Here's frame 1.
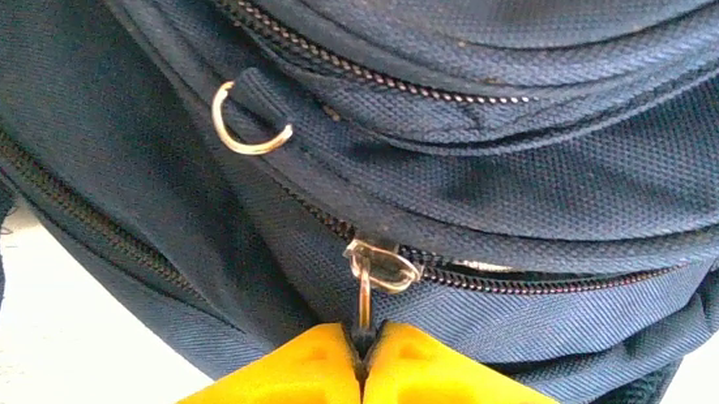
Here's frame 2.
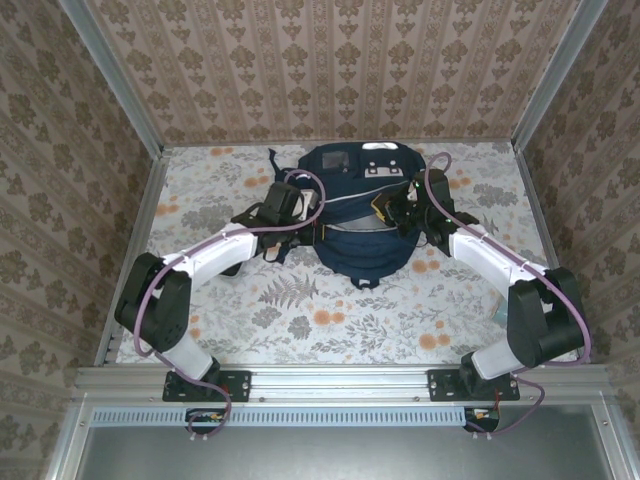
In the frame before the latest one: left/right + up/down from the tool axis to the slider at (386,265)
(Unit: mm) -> Right: 5 mm / up: 16 mm.
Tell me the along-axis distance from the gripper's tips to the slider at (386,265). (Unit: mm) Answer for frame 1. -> Around 5 mm.
